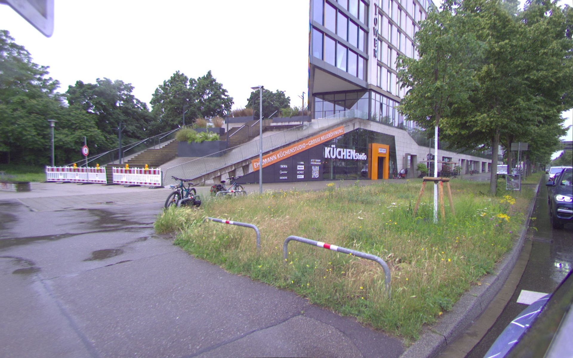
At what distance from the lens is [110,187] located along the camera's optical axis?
1647 centimetres

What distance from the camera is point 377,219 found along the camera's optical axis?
21.4 feet

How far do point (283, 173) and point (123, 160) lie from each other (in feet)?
44.6

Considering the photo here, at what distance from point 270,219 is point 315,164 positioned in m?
20.0

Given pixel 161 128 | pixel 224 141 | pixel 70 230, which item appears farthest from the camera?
pixel 161 128

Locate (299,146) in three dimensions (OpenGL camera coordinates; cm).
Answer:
(143, 233, -2471)

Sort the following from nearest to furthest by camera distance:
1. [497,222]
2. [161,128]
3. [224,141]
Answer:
[497,222] → [224,141] → [161,128]

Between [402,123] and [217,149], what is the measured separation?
28792 mm

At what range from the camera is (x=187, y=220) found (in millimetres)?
6718

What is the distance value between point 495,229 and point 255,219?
4.79 meters

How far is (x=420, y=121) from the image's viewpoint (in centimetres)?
1540

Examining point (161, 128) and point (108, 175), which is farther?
point (161, 128)

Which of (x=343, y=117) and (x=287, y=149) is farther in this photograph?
(x=343, y=117)

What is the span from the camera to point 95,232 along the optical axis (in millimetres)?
6120

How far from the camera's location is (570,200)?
762cm

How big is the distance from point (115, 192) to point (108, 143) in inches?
1091

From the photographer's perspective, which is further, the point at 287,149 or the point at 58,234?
the point at 287,149

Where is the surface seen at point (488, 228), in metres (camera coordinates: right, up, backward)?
(3.84, -0.95, -5.52)

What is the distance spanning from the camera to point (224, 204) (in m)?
8.67

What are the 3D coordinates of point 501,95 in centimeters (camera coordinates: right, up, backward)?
(1081, 383, -1464)

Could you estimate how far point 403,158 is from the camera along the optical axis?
40778mm

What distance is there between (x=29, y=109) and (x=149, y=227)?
36.3m

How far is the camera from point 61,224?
6.76 meters
